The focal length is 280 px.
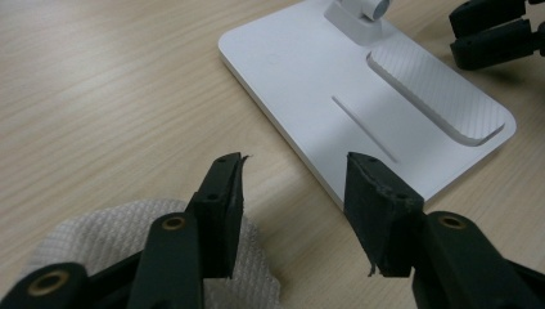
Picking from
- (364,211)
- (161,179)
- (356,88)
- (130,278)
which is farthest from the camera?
(356,88)

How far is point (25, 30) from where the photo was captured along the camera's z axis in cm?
21.8

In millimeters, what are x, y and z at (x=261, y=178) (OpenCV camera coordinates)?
(-6, 13, 159)

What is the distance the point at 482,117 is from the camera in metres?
0.16

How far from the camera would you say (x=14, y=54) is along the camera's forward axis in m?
0.20

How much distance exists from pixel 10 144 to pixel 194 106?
0.11 metres

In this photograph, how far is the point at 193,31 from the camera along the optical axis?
0.738 ft

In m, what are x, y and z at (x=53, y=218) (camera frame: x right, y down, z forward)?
(-0.113, 0.033, 0.142)

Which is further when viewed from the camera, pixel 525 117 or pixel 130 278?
pixel 525 117

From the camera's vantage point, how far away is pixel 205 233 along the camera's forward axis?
0.234 ft

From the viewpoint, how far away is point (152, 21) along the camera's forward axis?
0.755ft

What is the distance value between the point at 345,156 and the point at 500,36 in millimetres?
142

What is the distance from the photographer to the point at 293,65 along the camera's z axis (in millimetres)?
187

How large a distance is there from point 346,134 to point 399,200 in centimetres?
9.4

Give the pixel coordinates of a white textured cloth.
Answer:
[116,237]

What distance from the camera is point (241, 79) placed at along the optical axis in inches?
7.30

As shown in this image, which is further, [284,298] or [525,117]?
[525,117]
